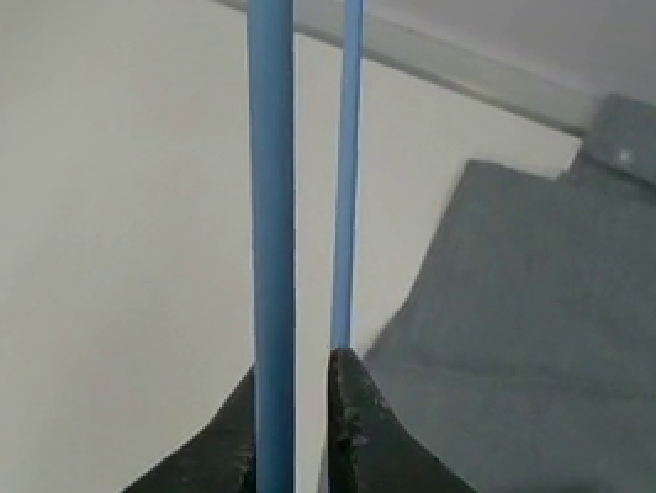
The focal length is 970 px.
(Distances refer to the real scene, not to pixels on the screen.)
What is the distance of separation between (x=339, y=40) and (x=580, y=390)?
23.5 cm

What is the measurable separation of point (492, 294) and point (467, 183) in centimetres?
6.1

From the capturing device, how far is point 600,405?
0.463m

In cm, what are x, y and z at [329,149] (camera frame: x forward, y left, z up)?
(51.8, -0.1, 5.2)

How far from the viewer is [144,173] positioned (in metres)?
0.512

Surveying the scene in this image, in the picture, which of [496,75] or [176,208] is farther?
[496,75]

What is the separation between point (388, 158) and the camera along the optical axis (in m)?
0.516

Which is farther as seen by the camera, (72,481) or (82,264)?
(82,264)

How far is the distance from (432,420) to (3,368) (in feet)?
0.690

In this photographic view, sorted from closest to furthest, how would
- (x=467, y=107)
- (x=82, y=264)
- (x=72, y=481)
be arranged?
1. (x=72, y=481)
2. (x=82, y=264)
3. (x=467, y=107)

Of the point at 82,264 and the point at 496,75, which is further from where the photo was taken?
the point at 496,75

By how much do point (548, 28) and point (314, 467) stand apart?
0.259 metres

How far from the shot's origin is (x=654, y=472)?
450mm

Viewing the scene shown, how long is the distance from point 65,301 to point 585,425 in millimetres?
262

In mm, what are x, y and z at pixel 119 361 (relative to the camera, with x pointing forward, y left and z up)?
(475, 102, -56)

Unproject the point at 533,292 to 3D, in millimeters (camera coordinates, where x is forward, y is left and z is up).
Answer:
(483, -103, -23)

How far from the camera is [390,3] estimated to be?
548mm

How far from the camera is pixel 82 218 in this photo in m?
0.503

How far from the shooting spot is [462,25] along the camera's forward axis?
1.775 ft

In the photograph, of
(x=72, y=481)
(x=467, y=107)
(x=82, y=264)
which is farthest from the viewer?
(x=467, y=107)

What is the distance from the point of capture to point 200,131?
522 mm

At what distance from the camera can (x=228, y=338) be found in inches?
18.88

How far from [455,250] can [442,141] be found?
0.064 metres
